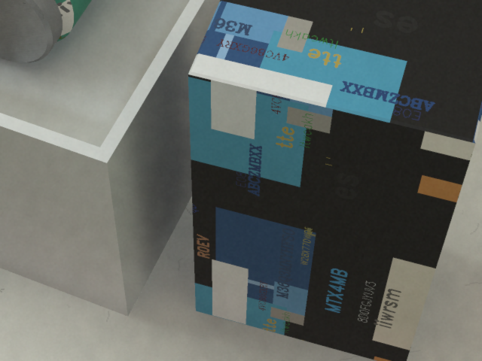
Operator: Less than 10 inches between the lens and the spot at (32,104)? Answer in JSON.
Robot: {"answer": false}
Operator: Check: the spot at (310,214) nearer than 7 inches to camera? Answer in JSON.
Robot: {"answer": false}
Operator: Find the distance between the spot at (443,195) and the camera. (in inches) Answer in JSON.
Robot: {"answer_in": 15.2}
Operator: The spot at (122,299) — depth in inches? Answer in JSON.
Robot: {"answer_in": 19.6}
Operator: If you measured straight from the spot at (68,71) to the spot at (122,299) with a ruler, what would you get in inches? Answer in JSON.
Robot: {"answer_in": 6.0}
